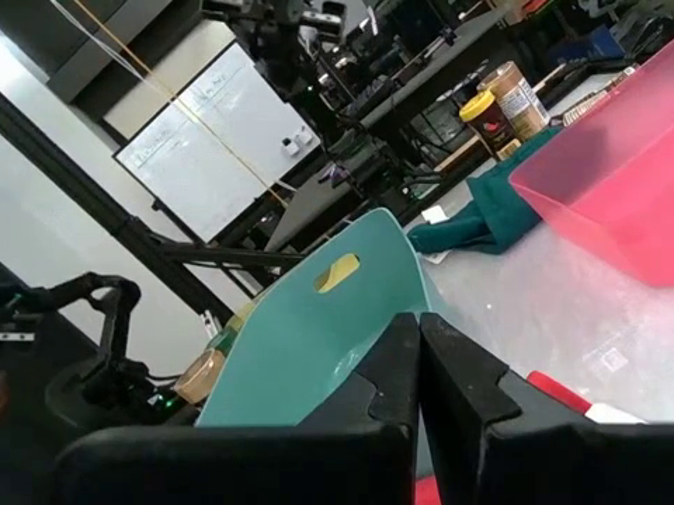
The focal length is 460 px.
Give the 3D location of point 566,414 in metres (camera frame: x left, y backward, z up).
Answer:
(-0.031, -0.059, -0.022)

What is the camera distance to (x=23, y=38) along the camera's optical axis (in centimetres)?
356.7

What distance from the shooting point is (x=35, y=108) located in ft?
11.73

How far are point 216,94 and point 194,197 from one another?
0.80m

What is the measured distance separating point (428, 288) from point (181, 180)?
359.1 cm

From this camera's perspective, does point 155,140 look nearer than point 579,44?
No

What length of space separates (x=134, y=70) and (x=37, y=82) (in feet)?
2.25

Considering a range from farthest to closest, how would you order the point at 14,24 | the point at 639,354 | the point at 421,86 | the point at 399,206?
the point at 14,24
the point at 421,86
the point at 399,206
the point at 639,354

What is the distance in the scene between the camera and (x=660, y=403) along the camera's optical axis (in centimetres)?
22.9

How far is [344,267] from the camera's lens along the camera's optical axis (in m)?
0.49

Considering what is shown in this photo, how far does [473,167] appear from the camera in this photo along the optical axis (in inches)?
28.73

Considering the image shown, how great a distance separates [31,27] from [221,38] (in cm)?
135.4

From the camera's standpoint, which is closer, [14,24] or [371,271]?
[371,271]

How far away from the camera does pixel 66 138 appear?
11.901 feet

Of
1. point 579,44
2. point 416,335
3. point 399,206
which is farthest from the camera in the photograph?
point 579,44

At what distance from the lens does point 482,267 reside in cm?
47.4

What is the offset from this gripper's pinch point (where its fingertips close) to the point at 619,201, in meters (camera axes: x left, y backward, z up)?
(-0.234, -0.280, 0.065)

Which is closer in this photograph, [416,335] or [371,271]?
[416,335]

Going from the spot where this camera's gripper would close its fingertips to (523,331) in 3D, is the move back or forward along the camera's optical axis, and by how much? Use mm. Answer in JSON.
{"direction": "forward", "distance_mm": 244}

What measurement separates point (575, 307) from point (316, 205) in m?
0.92

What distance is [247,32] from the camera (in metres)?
0.61

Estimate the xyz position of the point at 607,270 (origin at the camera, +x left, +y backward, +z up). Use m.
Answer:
(-0.209, -0.333, -0.014)

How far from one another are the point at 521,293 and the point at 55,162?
0.68m

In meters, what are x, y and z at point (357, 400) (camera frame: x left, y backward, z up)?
(-0.003, -0.065, -0.021)

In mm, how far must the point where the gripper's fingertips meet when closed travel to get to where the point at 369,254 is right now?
372

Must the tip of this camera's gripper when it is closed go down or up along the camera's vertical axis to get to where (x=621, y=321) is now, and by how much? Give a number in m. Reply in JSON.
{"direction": "down", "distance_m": 0.028}

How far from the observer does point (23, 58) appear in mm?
3598
